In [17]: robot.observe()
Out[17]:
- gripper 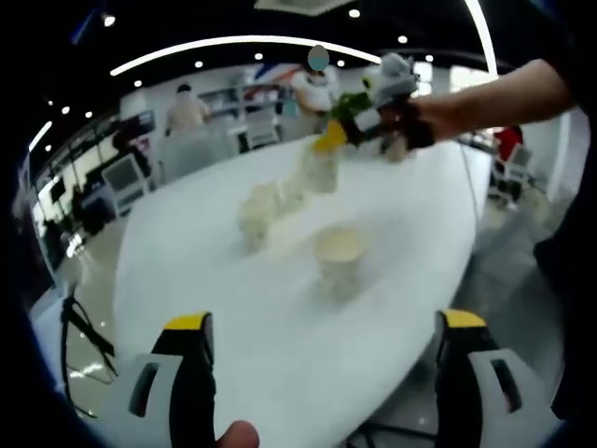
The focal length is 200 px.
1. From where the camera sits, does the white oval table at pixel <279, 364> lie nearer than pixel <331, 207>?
Yes
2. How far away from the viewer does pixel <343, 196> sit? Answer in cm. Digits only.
55.7
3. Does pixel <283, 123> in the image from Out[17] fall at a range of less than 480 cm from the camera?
Yes
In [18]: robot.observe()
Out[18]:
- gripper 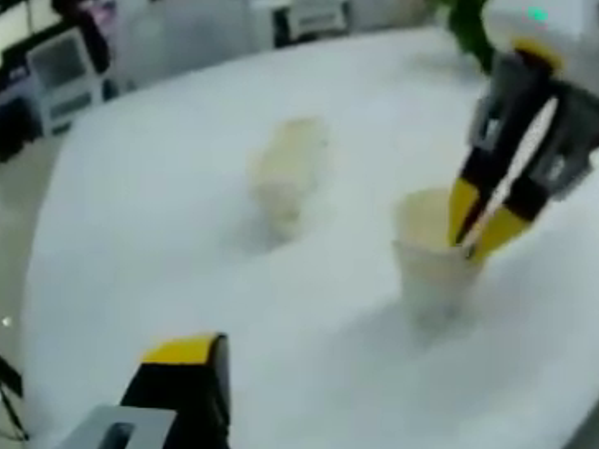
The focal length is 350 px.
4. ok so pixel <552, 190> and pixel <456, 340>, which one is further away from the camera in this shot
pixel <456, 340>
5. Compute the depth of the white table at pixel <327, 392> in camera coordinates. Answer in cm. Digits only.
25.9
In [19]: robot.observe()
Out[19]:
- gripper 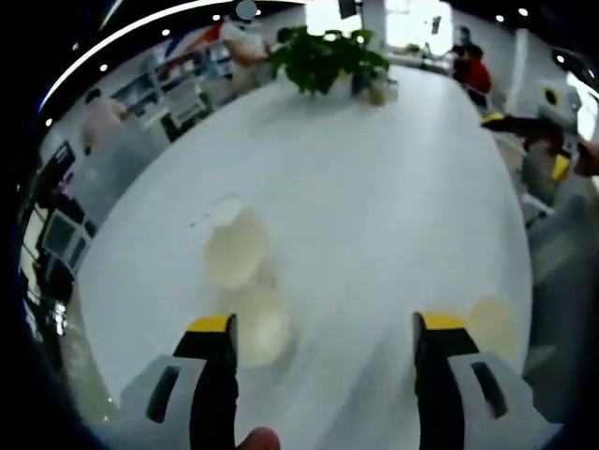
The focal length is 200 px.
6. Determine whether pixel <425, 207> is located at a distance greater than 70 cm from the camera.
No
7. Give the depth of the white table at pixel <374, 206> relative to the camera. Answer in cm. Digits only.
30.4
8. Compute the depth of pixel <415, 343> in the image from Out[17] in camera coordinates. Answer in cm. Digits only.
21.4
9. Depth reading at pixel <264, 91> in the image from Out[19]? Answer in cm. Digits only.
86.2
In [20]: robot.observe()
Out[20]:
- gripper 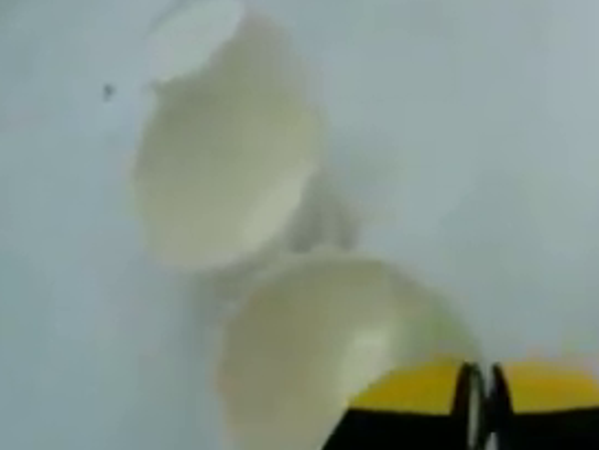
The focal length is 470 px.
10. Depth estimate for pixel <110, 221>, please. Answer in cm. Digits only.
27.6
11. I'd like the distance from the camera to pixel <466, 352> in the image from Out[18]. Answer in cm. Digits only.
25.6
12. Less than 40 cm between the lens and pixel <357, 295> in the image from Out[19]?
Yes
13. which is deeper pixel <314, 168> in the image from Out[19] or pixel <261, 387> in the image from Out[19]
pixel <314, 168> in the image from Out[19]
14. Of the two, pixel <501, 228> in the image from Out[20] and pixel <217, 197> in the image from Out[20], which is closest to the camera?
pixel <217, 197> in the image from Out[20]
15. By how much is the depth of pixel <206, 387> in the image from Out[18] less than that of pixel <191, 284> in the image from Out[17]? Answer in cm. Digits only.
22.2
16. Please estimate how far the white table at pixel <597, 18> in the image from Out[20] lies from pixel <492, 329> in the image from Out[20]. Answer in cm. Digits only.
17.6
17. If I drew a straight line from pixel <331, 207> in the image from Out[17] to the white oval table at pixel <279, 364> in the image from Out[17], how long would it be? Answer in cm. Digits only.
38.5
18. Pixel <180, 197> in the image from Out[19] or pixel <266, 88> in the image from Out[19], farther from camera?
pixel <266, 88> in the image from Out[19]
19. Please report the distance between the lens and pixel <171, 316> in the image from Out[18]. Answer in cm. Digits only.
34.0
